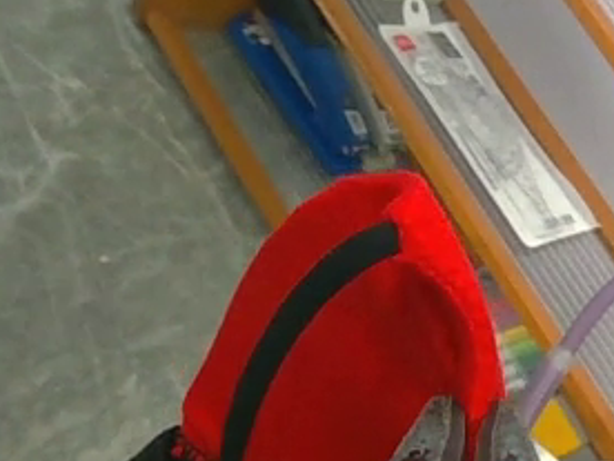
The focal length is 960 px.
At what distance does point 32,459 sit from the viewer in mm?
518

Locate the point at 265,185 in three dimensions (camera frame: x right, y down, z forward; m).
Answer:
(-0.025, -0.030, 0.694)

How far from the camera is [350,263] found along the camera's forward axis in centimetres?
16.0

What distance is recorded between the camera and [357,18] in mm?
627

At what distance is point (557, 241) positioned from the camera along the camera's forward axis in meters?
0.586

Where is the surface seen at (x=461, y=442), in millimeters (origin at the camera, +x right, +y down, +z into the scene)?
(20, 27, 120)

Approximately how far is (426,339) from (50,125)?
54.6 centimetres

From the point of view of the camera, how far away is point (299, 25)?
0.765 m

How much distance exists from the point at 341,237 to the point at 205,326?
461 mm

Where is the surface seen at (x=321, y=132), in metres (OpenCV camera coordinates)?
(0.014, -0.073, 0.746)

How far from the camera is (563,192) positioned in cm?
61.6

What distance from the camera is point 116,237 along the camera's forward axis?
2.074 ft

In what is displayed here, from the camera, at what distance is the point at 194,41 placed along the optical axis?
76.1 cm

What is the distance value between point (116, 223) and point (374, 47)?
0.637 feet

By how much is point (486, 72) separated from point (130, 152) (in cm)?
24.4

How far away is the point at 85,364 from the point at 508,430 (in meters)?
0.470

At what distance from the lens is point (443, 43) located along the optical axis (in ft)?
2.134
